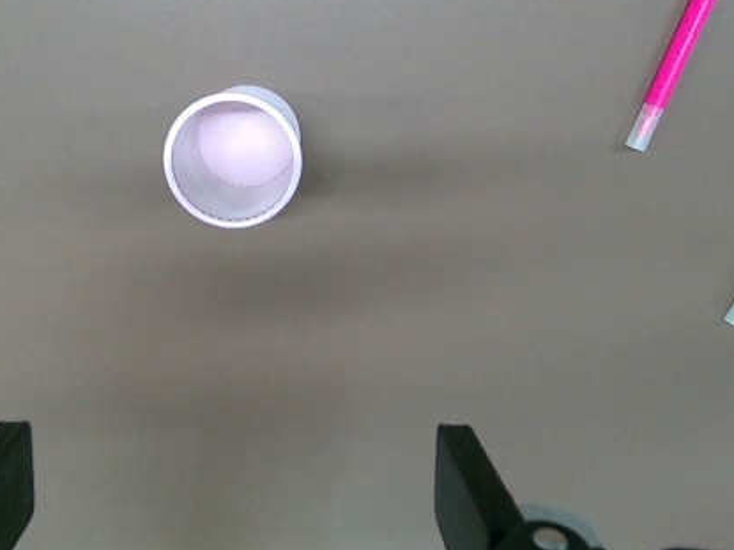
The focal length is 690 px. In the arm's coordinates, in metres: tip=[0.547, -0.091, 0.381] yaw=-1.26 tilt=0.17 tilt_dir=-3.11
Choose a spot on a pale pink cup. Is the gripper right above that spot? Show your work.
Pale pink cup: pixel (232, 160)
Going straight down, the gripper lands at: (288, 140)
Gap right in the image ≈ -0.044 m
Gap up in the image ≈ -0.015 m
Image right, in the arm's axes = (cos(yaw), sin(yaw)) = (cos(-1.26), sin(-1.26)) = (0.306, -0.952)
Image up, in the arm's axes = (-sin(yaw), cos(yaw)) = (0.952, 0.306)
Move = gap right * image right + gap up * image up = -0.044 * (0.306, -0.952) + (-0.015) * (0.952, 0.306) = (-0.028, 0.037) m
Target = tip + move = (0.547, -0.091) + (-0.028, 0.037) = (0.519, -0.054) m
Length of the move = sqrt((-0.028)^2 + 0.037^2) = 0.046 m
Lined up (within 0.02 m)? 0.046 >= 0.02, so no
